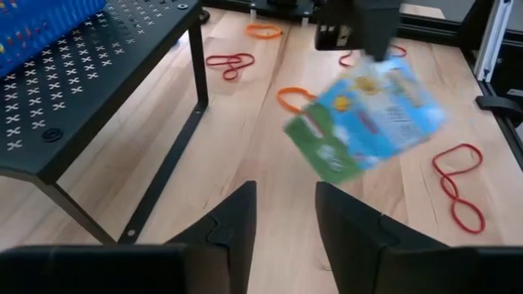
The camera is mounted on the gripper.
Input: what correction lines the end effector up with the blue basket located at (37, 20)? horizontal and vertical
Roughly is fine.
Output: 163 mm to the left, then 77 mm up
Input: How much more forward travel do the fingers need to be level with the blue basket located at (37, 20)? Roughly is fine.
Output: roughly 99 mm
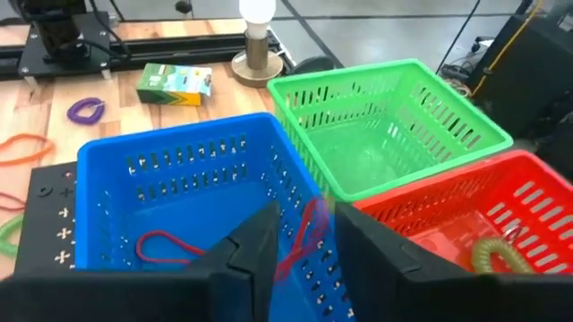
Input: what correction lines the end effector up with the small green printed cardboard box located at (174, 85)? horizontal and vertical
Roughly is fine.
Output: 187 mm to the left, then 9 mm up
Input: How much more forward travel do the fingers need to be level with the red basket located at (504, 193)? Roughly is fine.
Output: roughly 95 mm
